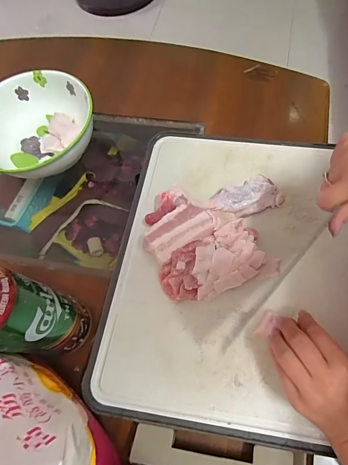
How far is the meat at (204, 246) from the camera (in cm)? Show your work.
Opposite edges: (155, 201), (283, 201)
Real span ≈ 15.6 cm
Span in the image = 283 - 155 = 128 px
Focal length ≈ 310 px
Distance from the camera = focal length * real span / span in the image = 310 * 15.6 / 128 = 37.8 cm
